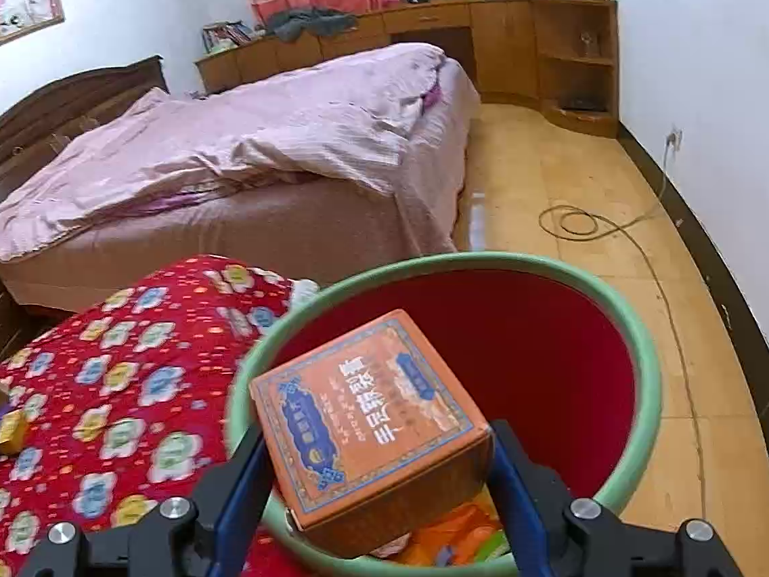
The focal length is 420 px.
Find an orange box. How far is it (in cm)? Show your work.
Position in the image: (378, 443)
Edge pixels: (278, 481), (464, 390)
Size in the image = √((464 − 278)² + (481 − 390)²) = 207 px
Physical size ≈ 4.7 cm
Distance from the camera = focal length × physical size / size in the image = 420 × 4.7 / 207 = 9.5 cm
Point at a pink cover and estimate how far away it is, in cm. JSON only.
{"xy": [340, 118], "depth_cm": 76.2}
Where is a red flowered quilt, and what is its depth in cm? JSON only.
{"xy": [122, 391], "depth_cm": 28.8}
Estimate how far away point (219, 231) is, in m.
0.863
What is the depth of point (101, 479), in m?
0.226
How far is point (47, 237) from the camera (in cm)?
109.8
